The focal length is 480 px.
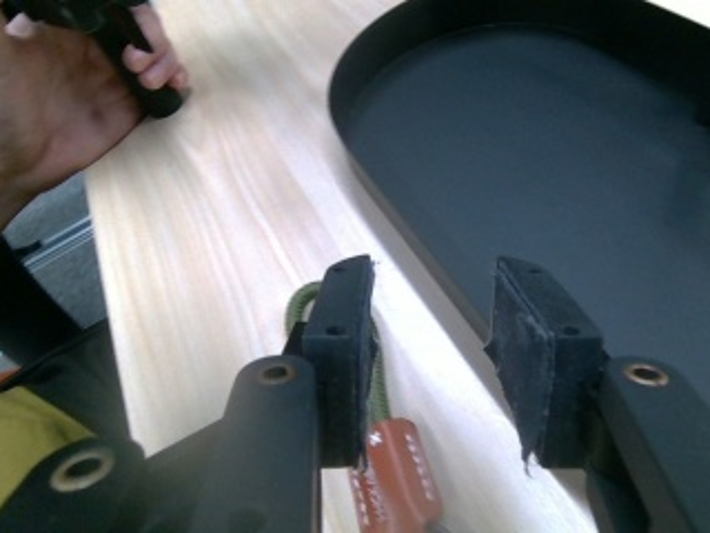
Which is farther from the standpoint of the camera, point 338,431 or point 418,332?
point 418,332

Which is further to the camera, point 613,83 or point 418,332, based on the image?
point 613,83

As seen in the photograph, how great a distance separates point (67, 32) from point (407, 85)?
182 millimetres

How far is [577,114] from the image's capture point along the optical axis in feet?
0.734

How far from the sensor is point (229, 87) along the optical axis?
0.313m

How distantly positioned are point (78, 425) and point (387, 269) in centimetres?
20.9

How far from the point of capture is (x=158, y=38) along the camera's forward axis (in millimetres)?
280

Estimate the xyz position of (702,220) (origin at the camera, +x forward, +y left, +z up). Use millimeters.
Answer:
(176, -135, 18)

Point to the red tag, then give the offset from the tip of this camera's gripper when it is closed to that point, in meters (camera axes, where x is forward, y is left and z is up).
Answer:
[393, 471], offset (0.038, 0.005, -0.057)

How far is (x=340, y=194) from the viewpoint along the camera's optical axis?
0.775ft

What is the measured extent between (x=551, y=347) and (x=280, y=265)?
0.165 metres

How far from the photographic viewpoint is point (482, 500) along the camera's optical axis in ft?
0.484

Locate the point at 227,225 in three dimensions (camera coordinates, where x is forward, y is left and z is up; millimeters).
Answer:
(245, 63, 20)

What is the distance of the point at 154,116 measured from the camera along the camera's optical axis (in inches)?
12.33

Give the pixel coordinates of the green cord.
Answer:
(305, 305)

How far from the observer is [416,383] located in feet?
0.571

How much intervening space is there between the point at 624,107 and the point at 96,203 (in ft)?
0.927

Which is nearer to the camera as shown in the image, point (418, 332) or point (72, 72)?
point (418, 332)

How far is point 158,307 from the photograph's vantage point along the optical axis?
226mm
